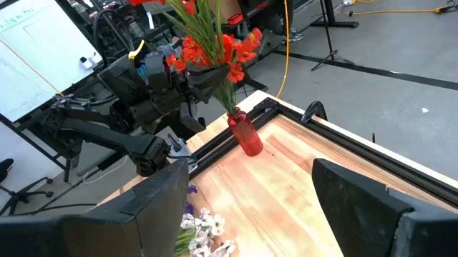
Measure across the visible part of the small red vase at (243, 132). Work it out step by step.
Actual size ≈ 5.0 cm
Endpoints: (235, 138), (253, 127)
Size in pixels = √((253 - 235)² + (138 - 127)²) = 21 px
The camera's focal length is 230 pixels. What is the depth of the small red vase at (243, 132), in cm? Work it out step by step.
Depth = focal length · actual size / size in pixels = 230 · 5.0 / 21 = 54.8 cm
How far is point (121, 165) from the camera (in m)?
2.59
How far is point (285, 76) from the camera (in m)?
2.59
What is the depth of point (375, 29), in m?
2.49
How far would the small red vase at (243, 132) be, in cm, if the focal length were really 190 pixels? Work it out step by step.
Depth = focal length · actual size / size in pixels = 190 · 5.0 / 21 = 45.2 cm
